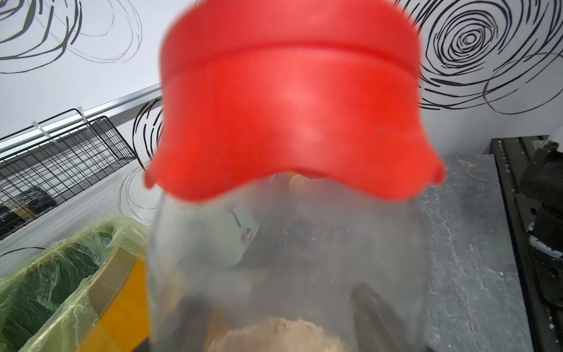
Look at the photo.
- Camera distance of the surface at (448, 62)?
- 0.470 m
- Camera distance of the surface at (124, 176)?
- 0.540 m
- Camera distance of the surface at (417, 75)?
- 0.506 m
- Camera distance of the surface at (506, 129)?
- 0.478 m
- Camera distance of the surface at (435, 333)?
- 0.264 m
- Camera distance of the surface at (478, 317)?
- 0.261 m
